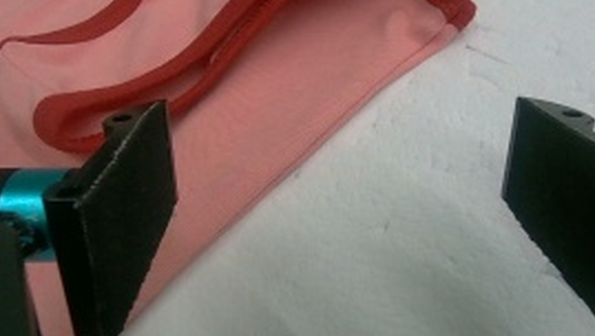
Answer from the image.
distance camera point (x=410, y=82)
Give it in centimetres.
It's roughly 15.1 centimetres from the lens.
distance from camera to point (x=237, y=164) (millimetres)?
Point (x=237, y=164) sits about 142 millimetres away.
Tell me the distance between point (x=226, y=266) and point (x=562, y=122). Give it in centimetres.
Approximately 8.4 centimetres.
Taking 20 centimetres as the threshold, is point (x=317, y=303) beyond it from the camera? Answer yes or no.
No
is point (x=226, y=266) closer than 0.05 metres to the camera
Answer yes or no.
No
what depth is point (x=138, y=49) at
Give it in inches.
I'd say 6.8 inches.
